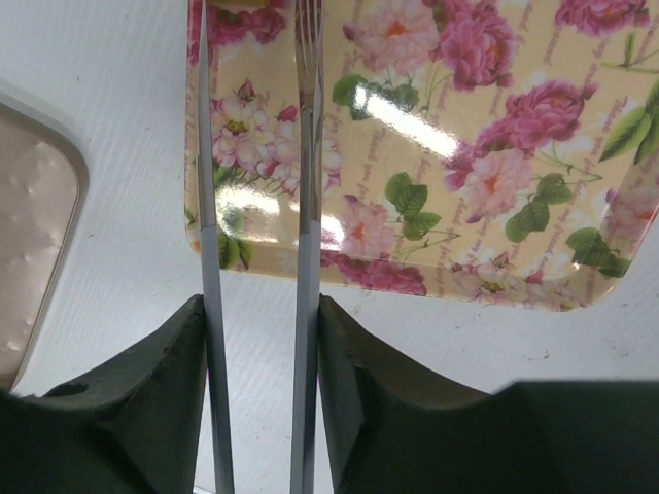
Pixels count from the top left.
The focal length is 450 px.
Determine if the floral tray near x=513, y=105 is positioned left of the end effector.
No
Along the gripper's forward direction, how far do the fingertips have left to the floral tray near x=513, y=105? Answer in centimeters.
9.1 centimeters
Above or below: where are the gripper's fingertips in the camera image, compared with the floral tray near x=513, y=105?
Below
